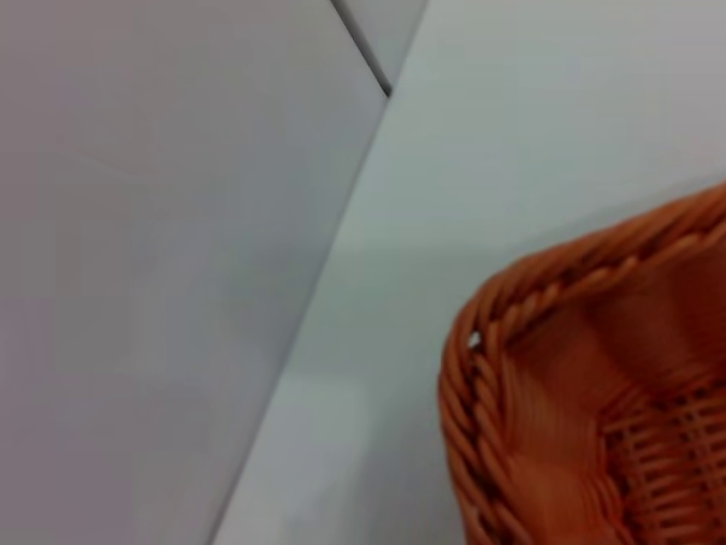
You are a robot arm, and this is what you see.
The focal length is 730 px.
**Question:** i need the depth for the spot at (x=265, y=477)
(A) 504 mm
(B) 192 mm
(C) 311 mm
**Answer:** (C) 311 mm

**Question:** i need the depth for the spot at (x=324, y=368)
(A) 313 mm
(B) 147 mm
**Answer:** (A) 313 mm

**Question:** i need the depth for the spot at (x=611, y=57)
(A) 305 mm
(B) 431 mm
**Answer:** (A) 305 mm

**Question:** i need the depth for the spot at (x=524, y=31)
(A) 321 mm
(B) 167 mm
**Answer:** (A) 321 mm

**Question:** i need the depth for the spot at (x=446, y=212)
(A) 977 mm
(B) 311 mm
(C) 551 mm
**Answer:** (B) 311 mm

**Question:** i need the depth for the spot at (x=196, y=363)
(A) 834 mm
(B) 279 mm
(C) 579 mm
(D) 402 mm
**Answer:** (B) 279 mm

